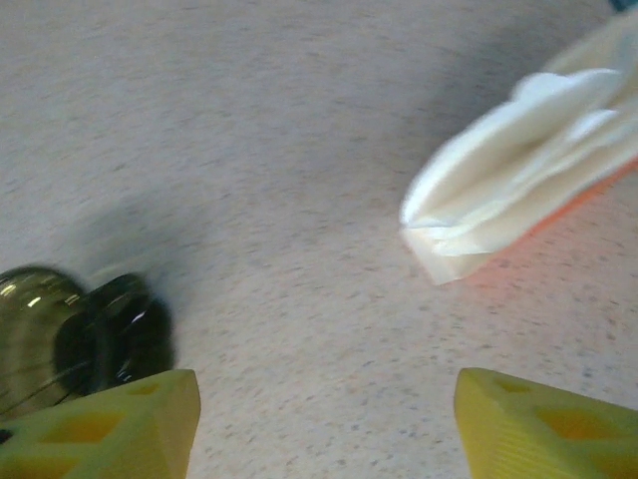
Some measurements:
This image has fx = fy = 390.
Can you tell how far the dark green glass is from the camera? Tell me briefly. The dark green glass is at a depth of 26.5 cm.
